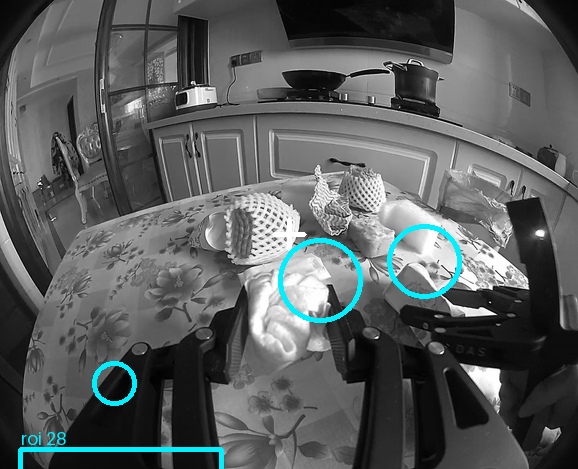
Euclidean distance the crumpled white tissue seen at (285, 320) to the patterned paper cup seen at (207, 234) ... 0.206 meters
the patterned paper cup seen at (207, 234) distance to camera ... 0.267 meters
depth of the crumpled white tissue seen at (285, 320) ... 0.091 meters
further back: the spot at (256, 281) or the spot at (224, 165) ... the spot at (224, 165)
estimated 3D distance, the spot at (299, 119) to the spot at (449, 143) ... 0.533 meters
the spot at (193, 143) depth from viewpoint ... 0.989 meters
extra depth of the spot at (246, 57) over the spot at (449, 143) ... 0.607 meters
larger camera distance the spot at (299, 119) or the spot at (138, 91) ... the spot at (138, 91)
